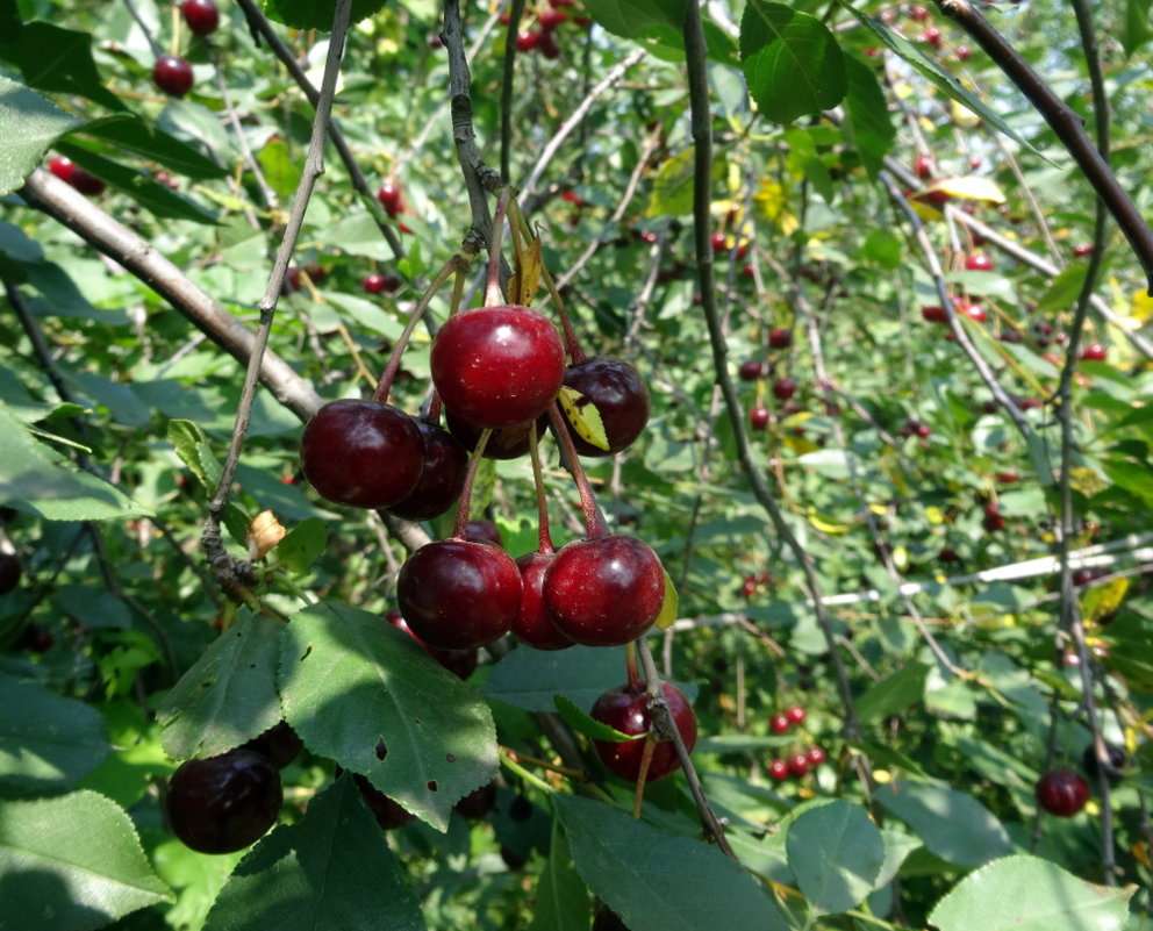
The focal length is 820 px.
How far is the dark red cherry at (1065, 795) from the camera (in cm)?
30.8
